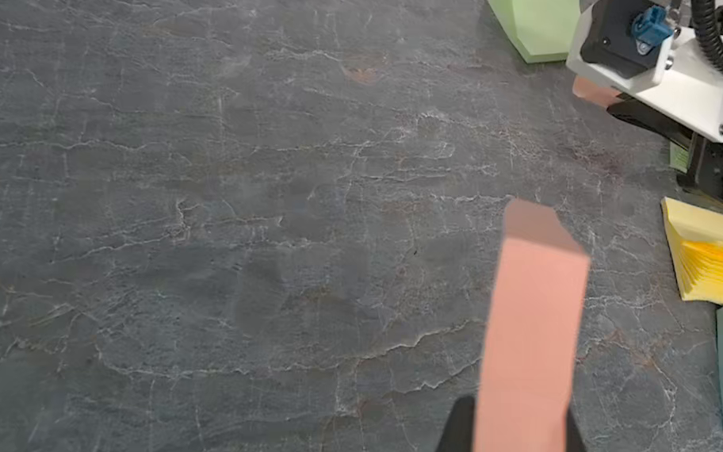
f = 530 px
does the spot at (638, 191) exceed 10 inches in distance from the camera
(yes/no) yes
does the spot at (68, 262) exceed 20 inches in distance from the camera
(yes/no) no
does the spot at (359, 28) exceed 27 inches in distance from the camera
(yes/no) no
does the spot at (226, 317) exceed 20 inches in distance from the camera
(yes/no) no
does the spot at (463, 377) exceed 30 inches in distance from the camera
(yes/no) no
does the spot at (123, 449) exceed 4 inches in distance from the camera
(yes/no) yes
